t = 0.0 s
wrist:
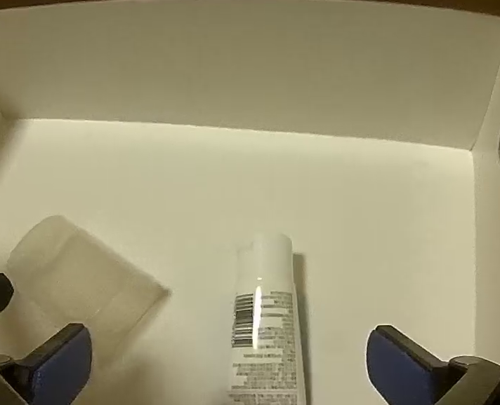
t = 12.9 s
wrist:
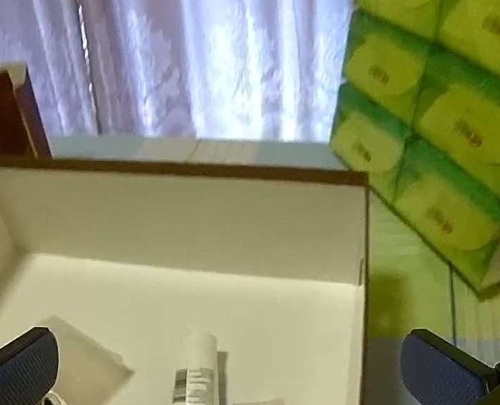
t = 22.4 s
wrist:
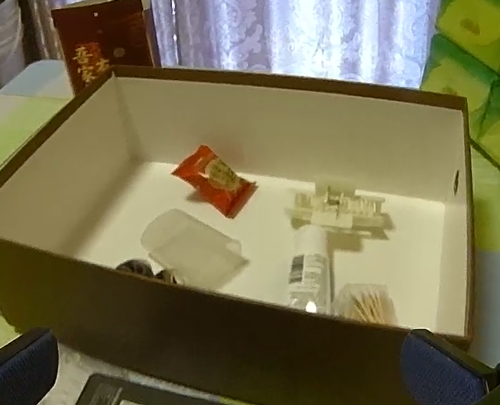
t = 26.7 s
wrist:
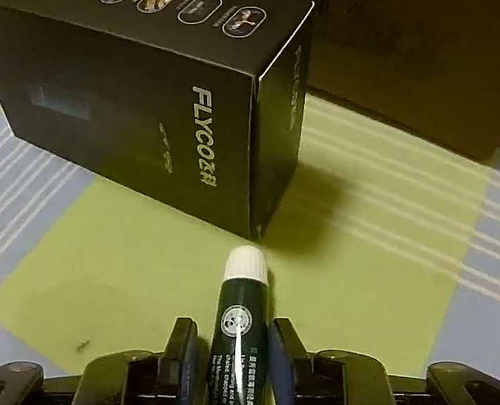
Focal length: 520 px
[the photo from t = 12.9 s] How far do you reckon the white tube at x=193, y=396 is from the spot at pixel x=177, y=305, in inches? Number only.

4.2

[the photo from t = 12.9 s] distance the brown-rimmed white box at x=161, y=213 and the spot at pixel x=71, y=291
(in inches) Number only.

4.6

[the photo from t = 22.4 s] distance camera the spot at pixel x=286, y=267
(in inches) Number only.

17.2

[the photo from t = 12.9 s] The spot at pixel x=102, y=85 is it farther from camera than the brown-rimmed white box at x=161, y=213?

Yes.

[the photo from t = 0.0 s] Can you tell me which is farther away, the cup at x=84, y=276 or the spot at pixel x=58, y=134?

spot at pixel x=58, y=134

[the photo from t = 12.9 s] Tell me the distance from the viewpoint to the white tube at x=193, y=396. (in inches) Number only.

13.4

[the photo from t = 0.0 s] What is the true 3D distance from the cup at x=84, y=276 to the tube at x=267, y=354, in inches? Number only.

3.9

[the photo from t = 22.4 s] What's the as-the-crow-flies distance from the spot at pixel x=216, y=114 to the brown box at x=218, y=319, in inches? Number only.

10.4

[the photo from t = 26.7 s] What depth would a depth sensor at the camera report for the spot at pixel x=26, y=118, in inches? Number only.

8.1

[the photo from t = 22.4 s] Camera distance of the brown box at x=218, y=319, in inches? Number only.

11.1

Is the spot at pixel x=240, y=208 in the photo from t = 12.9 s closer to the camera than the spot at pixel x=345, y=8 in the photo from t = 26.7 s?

No.

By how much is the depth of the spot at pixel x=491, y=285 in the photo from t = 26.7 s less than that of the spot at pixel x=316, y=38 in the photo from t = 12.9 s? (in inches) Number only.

46.1

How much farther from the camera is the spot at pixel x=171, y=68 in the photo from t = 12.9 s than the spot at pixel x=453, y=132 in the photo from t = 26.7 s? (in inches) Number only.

50.6

